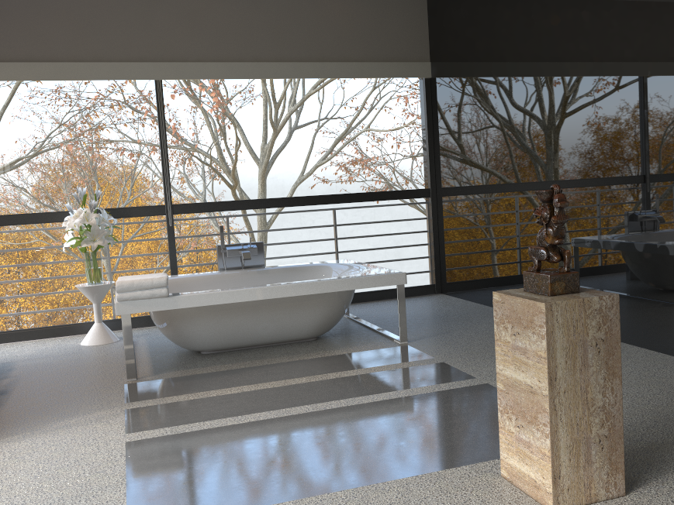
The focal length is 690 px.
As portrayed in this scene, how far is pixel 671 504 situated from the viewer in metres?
2.25

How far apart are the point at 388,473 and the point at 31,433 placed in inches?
74.0

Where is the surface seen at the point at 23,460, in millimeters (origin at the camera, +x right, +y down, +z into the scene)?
(-1381, 918, 3064)

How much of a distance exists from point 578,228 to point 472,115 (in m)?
1.74

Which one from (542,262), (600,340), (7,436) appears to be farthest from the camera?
(542,262)

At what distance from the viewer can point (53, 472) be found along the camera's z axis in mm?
2897

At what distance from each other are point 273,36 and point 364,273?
2.67 meters

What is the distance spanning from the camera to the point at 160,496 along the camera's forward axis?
259 centimetres

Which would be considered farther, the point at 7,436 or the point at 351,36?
the point at 351,36

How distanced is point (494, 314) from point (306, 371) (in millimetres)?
2001

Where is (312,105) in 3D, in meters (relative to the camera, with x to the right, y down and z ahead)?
(-0.29, -1.80, 8.42)

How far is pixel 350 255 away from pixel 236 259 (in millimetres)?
2828

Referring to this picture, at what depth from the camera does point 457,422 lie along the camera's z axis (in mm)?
3171

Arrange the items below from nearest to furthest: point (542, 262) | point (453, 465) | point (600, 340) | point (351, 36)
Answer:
1. point (600, 340)
2. point (453, 465)
3. point (542, 262)
4. point (351, 36)

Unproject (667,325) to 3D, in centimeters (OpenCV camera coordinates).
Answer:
(198, 44, 408)

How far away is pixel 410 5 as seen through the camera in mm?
6723

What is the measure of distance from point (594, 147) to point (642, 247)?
0.77 meters

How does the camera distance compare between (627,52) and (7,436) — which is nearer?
(7,436)

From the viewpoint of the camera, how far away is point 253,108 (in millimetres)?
8163

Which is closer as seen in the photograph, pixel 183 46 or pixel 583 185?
pixel 583 185

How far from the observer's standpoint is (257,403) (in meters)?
3.67

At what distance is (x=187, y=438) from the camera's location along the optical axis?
10.5ft

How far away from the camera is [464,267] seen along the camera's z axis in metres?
6.50
